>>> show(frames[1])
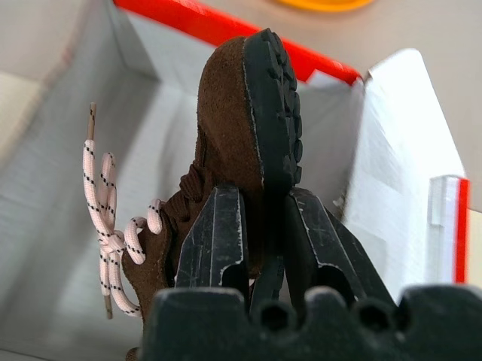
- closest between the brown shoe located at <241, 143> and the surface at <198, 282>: The surface at <198, 282>.
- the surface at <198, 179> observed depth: 10.9cm.
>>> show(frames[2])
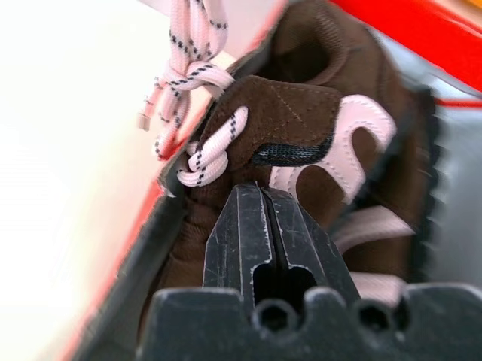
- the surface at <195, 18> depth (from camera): 8.3cm.
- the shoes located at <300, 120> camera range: 9.8cm.
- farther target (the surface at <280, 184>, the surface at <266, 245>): The surface at <280, 184>.
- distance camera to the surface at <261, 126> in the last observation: 9.7cm.
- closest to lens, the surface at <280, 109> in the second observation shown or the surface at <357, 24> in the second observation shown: The surface at <280, 109> in the second observation shown.
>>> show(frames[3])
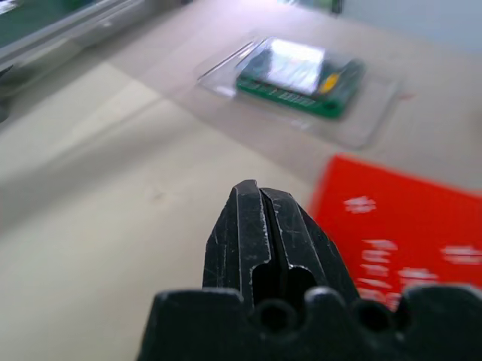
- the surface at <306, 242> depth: 6.8cm.
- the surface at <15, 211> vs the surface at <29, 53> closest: The surface at <15, 211>.
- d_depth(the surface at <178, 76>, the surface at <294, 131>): 8.9cm.
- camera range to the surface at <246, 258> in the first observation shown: 6.3cm.
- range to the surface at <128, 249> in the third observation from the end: 12.2cm.
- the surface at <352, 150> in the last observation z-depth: 30.1cm.
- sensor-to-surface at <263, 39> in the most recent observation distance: 46.6cm.
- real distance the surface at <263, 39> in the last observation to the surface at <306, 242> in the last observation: 46.3cm.
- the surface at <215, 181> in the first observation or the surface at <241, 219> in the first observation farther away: The surface at <215, 181> in the first observation.
